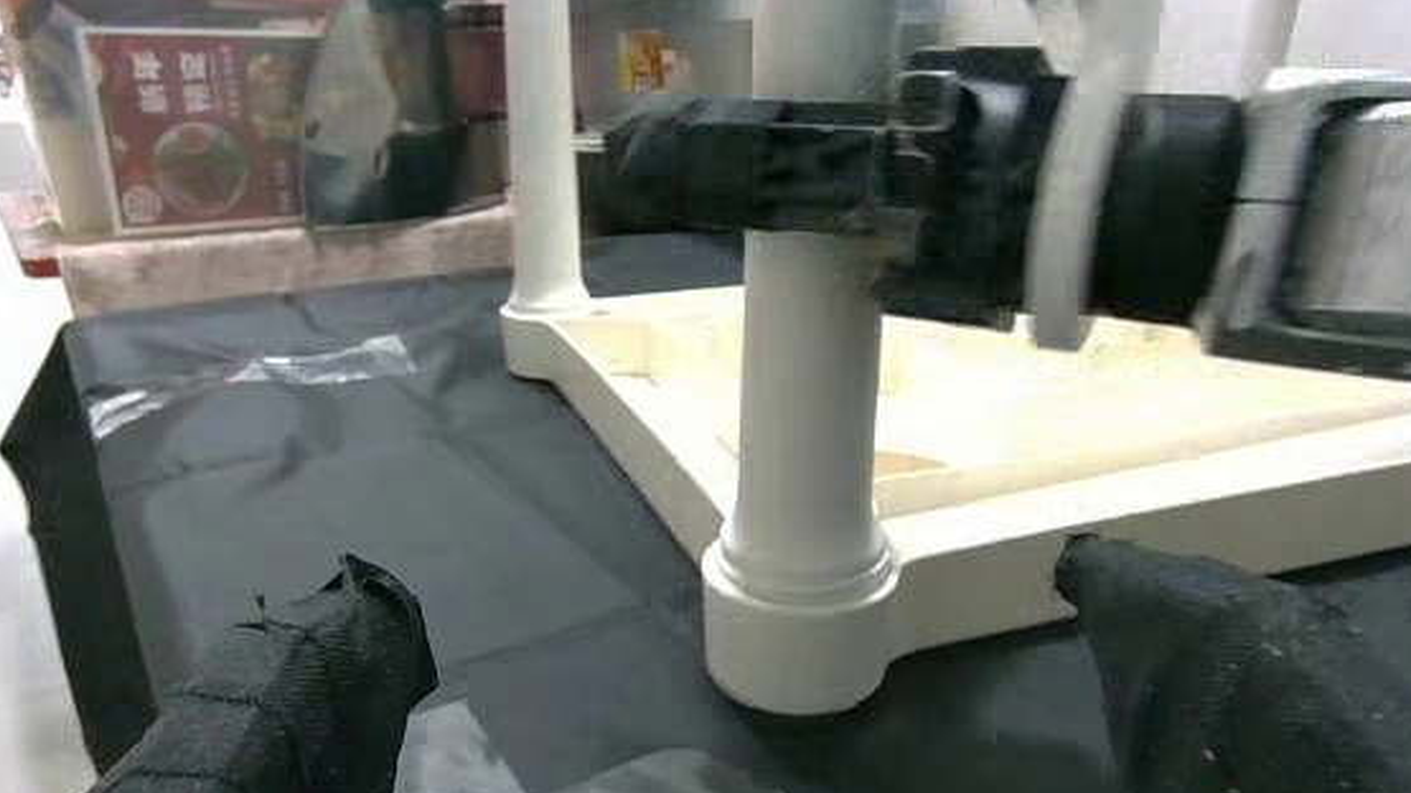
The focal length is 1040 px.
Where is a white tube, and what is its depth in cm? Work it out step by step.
Location: (550, 285)
Edge pixels: (509, 104), (573, 104)
Apparent size = 573 - 509 = 64 px
True size ~ 3.3 cm
Depth = focal length * true size / apparent size = 1040 * 3.3 / 64 = 53.6 cm
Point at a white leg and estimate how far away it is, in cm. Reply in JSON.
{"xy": [804, 570], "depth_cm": 27.8}
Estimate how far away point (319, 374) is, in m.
0.589
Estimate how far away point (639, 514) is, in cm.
41.6
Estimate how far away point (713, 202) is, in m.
0.231
